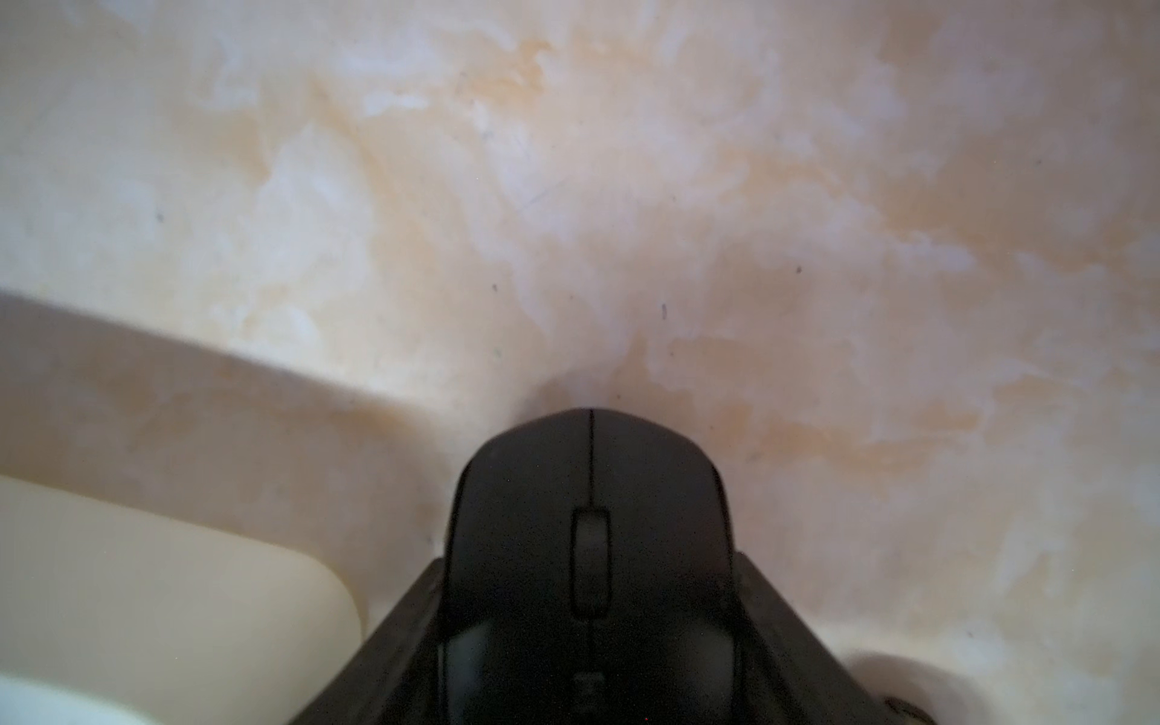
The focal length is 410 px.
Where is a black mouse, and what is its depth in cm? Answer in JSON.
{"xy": [589, 608], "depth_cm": 6.7}
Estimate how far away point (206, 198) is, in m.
0.085
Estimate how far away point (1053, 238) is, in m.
0.088
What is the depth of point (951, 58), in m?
0.082
